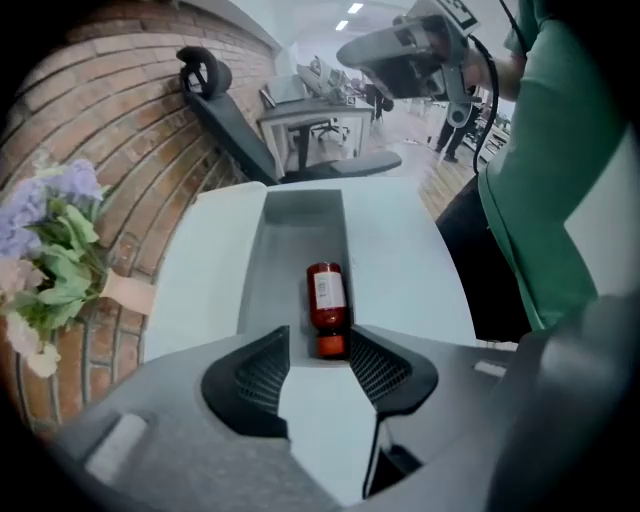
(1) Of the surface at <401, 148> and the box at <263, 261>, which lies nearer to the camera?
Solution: the box at <263, 261>
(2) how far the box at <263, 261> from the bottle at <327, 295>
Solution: 0.125 metres
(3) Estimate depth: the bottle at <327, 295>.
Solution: 0.168 metres
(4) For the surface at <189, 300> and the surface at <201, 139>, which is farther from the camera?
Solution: the surface at <201, 139>
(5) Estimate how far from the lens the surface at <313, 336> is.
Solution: 0.179 metres
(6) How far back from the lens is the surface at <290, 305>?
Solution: 0.202 metres
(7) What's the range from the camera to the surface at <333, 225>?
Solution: 0.259 metres
